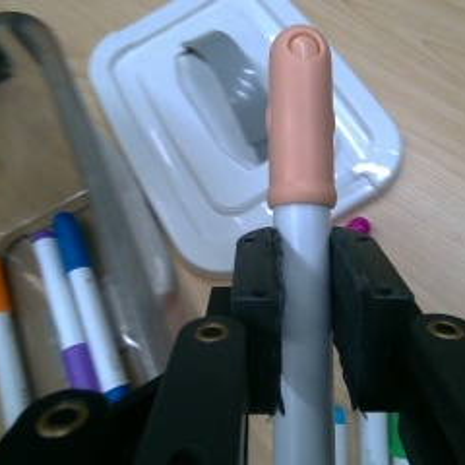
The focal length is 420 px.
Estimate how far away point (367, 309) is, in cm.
7.0
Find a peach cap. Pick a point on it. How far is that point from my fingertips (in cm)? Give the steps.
Where the fingertips would meet: pixel (300, 257), depth ~ 11.2 cm
Peach cap: pixel (301, 136), depth ~ 9.5 cm
Ahead = object depth - fingertip depth = 9.5 - 11.2 = -1.7 cm
Right of the fingertips ~ -0.1 cm
Down from the fingertips ~ -2.8 cm
Total distance = sqrt(ahead**2 + right**2 + down**2) = sqrt((-1.7)**2 + (-0.1)**2 + (-2.8)**2) = 3.3 cm
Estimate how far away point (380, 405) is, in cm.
7.2
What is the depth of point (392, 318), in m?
0.070
